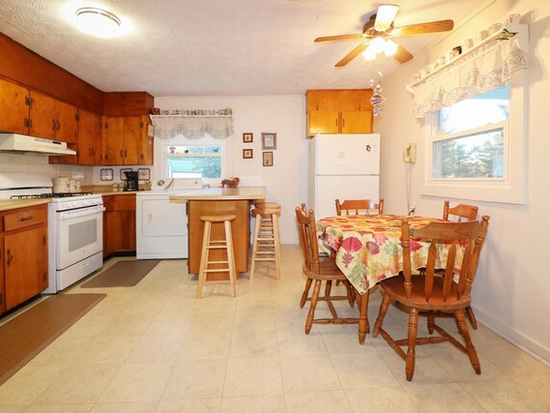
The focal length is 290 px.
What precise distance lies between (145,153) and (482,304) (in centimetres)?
429

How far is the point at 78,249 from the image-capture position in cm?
299

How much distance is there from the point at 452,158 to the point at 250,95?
2.98m

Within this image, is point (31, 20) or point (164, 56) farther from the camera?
point (164, 56)

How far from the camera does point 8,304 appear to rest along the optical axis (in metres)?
2.21

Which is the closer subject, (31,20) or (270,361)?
(270,361)

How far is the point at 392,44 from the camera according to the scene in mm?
2121

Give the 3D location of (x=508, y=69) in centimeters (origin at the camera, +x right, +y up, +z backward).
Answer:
(148, 87, -180)

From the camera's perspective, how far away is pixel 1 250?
216 cm

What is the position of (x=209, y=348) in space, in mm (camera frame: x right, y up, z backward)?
(-413, -896, -1814)

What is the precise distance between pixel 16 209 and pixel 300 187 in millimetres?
3347

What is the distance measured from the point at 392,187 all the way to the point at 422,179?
2.09 feet

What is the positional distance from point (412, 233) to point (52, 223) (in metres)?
3.02

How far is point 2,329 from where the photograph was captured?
2.06 meters

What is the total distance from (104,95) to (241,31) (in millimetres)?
2701

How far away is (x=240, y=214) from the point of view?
2.89 m

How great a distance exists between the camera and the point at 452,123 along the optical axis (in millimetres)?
2562

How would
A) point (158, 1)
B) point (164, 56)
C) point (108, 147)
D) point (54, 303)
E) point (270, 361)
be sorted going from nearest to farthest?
point (270, 361) → point (158, 1) → point (54, 303) → point (164, 56) → point (108, 147)

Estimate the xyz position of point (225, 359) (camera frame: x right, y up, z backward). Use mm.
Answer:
(-291, -905, -1705)

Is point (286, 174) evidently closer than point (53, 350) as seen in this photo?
No

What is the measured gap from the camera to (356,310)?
7.61 ft

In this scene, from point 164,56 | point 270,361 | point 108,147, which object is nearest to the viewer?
point 270,361

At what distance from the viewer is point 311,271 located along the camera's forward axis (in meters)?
1.98
